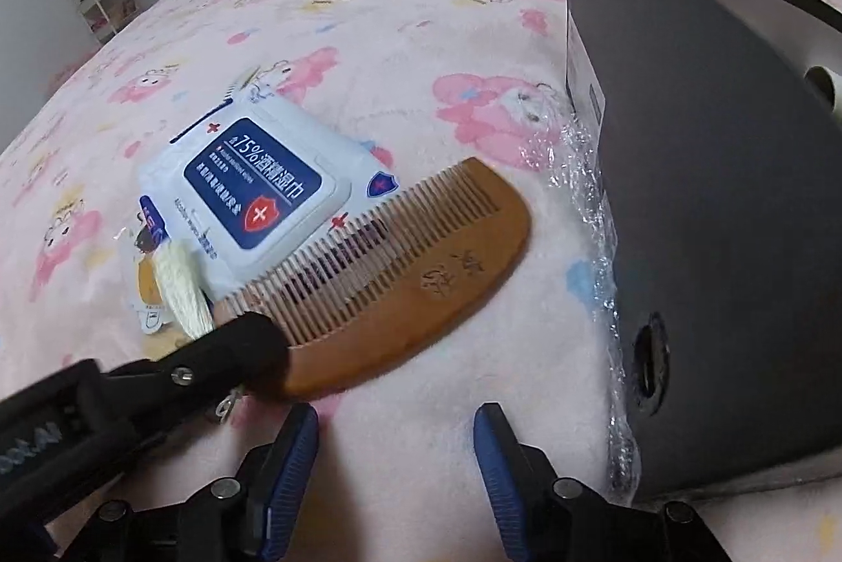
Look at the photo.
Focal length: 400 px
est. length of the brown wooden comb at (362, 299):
9.7 centimetres.
